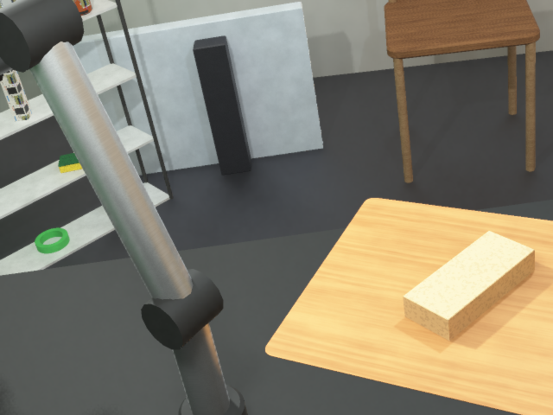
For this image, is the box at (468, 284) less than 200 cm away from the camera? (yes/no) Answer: yes
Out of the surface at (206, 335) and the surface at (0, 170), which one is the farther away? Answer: the surface at (0, 170)
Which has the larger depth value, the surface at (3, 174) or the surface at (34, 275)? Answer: the surface at (3, 174)
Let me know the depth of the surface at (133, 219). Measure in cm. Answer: approximately 77.1 cm
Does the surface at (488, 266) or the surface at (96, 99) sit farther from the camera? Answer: the surface at (488, 266)
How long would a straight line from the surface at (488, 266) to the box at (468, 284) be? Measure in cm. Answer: approximately 4.1 cm
